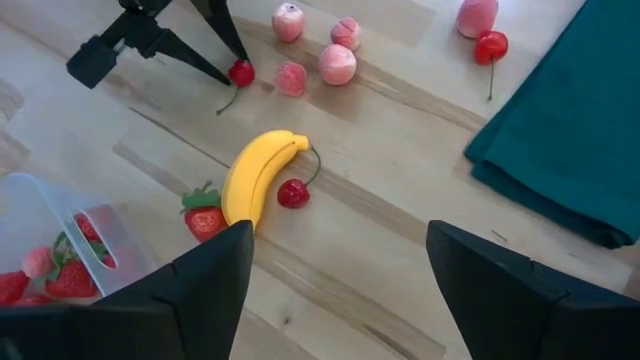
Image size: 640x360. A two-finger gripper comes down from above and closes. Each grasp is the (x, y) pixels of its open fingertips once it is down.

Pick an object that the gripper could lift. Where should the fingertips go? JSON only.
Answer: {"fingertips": [[303, 54], [377, 89]]}

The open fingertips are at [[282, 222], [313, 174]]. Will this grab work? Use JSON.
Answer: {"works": true}

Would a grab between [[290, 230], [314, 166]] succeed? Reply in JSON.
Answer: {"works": true}

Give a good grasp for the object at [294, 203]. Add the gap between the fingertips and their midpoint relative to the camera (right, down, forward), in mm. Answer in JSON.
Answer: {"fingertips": [[277, 219], [312, 174]], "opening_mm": 47, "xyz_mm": [-20, 14, 271]}

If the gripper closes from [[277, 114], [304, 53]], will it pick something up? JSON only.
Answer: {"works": true}

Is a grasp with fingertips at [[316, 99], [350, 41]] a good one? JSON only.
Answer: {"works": false, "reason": "misses"}

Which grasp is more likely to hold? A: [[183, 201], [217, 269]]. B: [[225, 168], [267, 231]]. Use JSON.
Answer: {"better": "B", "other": "off_balance"}

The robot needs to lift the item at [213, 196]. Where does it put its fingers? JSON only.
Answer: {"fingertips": [[232, 147], [276, 236]]}

